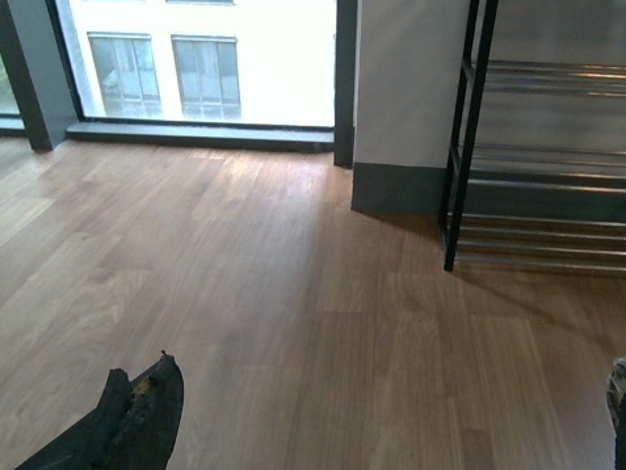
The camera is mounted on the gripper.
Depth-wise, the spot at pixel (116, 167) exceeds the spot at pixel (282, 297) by 21.1 inches.
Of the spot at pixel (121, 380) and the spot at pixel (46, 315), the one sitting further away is the spot at pixel (46, 315).
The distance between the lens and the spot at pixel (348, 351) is 32.1 inches.
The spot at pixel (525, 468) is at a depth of 24.7 inches.
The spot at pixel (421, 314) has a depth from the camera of 34.9 inches.
